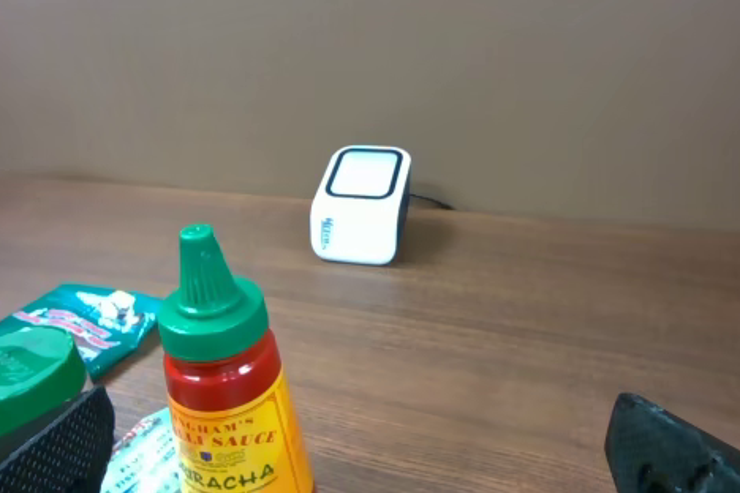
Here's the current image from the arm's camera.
### Sideways distance, fingertips to the package at x=141, y=474?
left: 11.3 cm

### Is the bottle at x=244, y=459 further left than the gripper is? Write 1 for yes and 0 for no.
1

### Tell me how much farther the gripper must advance to line up with the package at x=141, y=474.
11.2 cm

### In the approach direction, what's the distance between the fingertips and the bottle at x=244, y=459?
7.1 cm

